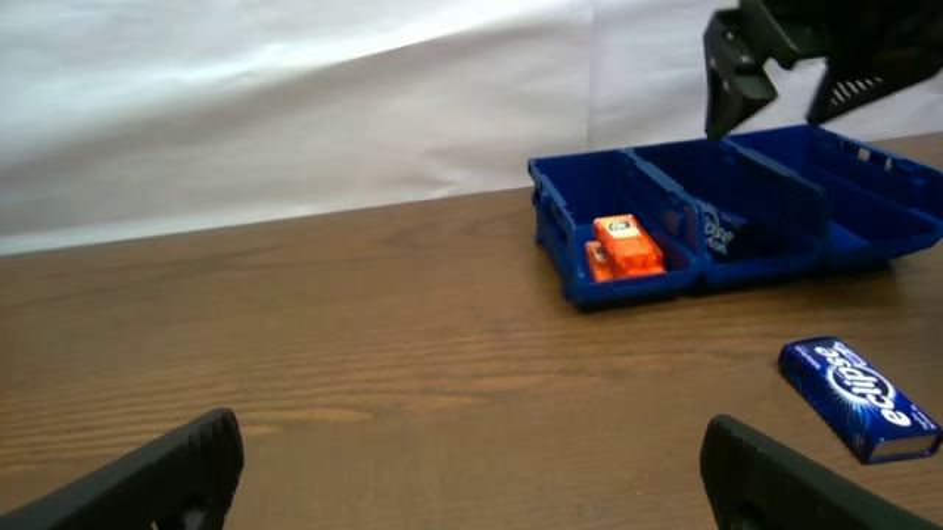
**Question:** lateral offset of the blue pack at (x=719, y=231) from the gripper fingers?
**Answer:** Right by 22.0 cm

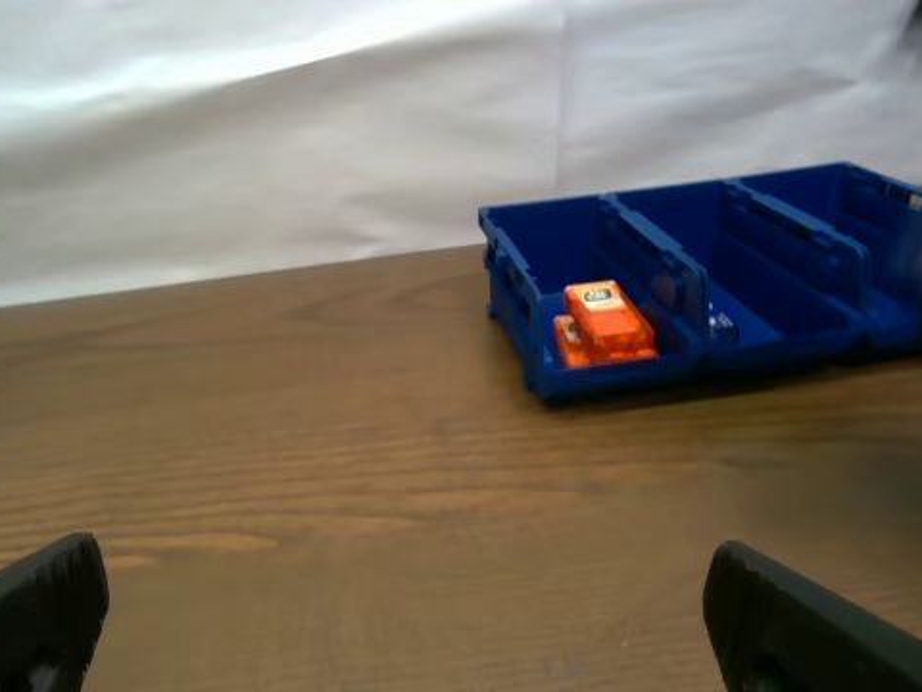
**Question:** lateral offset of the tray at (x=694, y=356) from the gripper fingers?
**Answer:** Right by 16.1 cm

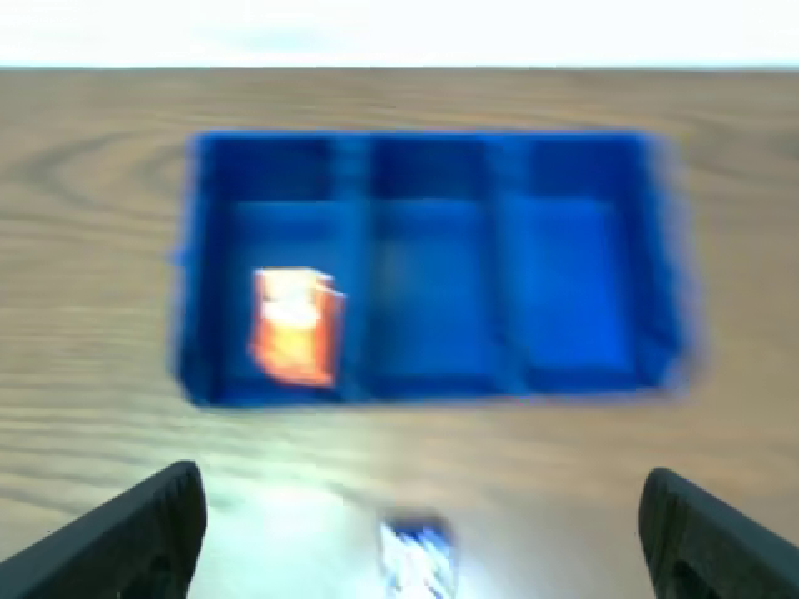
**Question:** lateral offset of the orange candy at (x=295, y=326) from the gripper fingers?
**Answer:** Left by 8.8 cm

